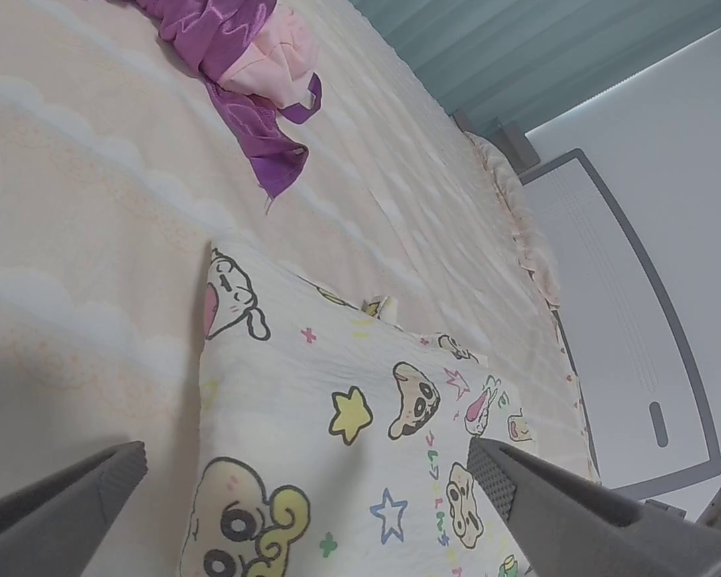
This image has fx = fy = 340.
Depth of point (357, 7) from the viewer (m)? 1.175 m
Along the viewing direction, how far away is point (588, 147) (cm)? 150.0 cm
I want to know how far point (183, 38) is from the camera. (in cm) 16.3 cm
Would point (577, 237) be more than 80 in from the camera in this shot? Nope
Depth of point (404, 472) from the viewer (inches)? 5.3 in
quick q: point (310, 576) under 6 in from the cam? Yep
